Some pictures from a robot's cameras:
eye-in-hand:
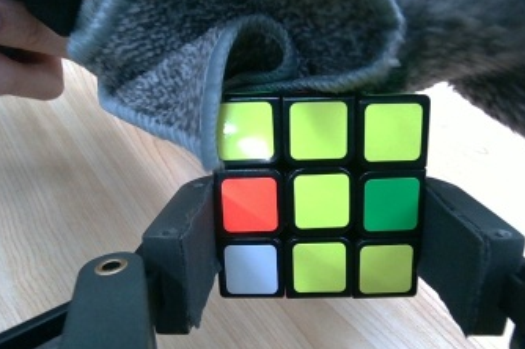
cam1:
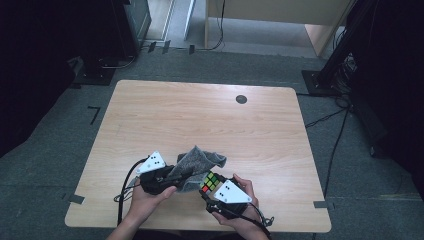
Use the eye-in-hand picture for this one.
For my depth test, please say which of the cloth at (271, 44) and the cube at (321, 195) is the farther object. The cloth.
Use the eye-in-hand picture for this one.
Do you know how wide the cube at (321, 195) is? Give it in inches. Best guess: 2.1 inches.
